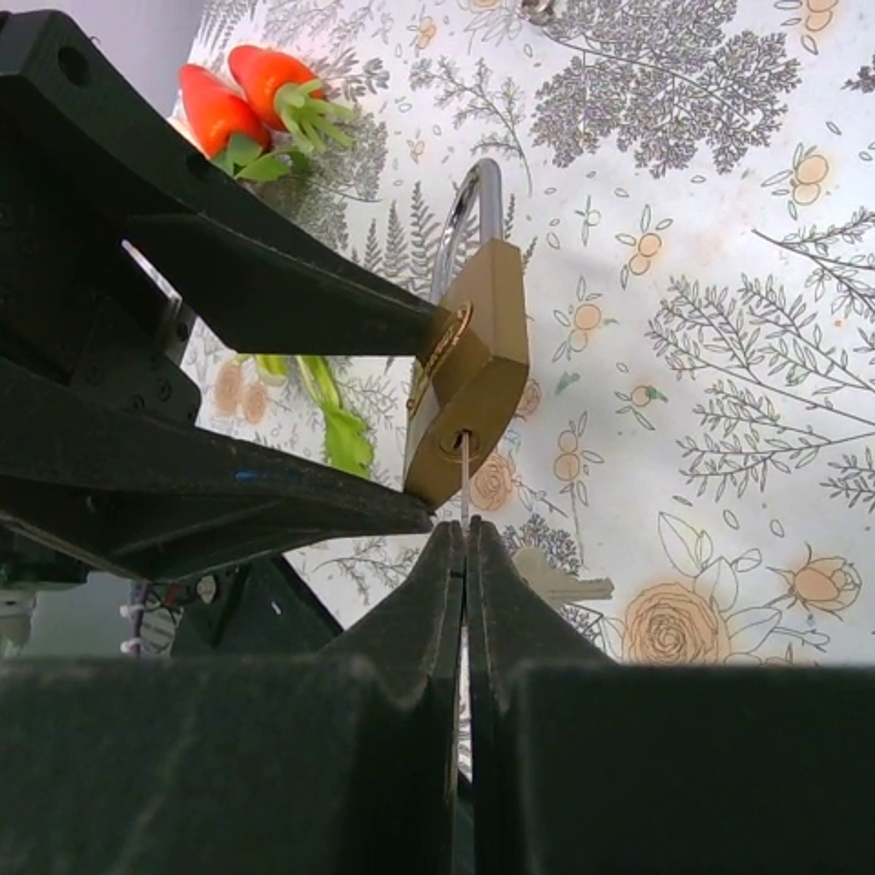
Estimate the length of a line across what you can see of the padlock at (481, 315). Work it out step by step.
Real size ≈ 8.2 cm
Endpoints: (444, 502), (502, 211)
Size in pixels = √((502 - 444)² + (502 - 211)²) = 297 px
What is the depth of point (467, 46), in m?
0.36
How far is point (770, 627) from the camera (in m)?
0.23
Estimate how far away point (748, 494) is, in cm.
23.6
